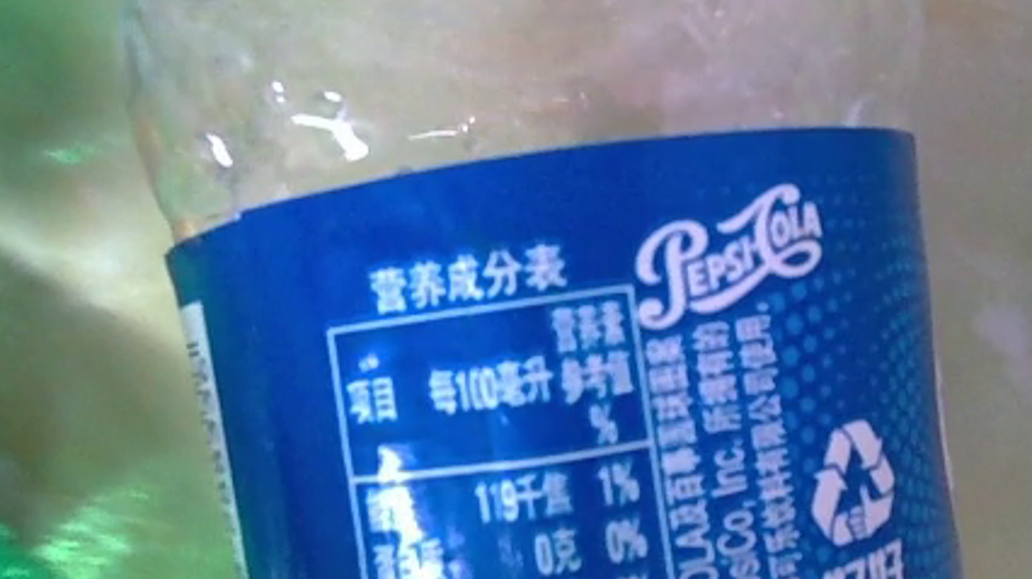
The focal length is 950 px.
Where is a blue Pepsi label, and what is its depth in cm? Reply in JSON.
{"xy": [577, 422], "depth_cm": 5.5}
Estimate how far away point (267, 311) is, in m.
0.057
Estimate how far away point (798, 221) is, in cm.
6.0
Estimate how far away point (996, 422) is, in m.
0.119
